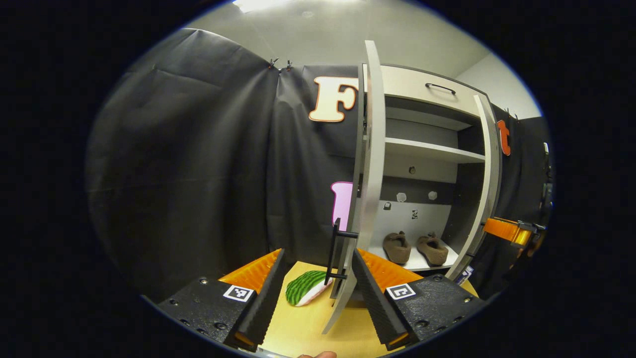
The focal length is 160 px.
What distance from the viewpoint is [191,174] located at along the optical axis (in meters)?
0.406

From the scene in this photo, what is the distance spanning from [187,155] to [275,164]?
487 millimetres

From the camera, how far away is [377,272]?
0.094m

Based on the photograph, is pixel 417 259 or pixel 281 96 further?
pixel 281 96

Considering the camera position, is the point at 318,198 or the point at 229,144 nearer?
the point at 229,144

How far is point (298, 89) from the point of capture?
792mm

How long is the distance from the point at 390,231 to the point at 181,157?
955mm

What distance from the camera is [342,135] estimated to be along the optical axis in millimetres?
754

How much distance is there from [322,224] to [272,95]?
885 millimetres

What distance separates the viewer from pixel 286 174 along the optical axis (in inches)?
32.79

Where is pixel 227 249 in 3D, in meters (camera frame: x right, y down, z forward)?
(-0.394, 0.338, 0.562)

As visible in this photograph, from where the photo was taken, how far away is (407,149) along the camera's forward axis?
0.508 m

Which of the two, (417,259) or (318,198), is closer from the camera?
(417,259)

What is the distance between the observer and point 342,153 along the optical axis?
2.511 ft

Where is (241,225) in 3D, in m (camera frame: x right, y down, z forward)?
(-0.354, 0.234, 0.665)

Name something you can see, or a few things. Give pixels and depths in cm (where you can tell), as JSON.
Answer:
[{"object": "black cloth wall", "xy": [198, 163], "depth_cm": 43.1}, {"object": "light wooden floor", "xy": [303, 328]}]

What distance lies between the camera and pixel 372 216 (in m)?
0.177

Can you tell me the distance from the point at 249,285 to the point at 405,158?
0.776 meters
